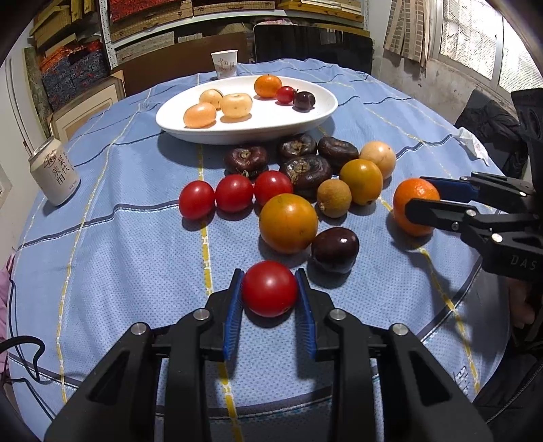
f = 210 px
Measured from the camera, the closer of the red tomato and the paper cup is the red tomato.
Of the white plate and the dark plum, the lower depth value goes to the dark plum.
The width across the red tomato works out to 0.029 m.
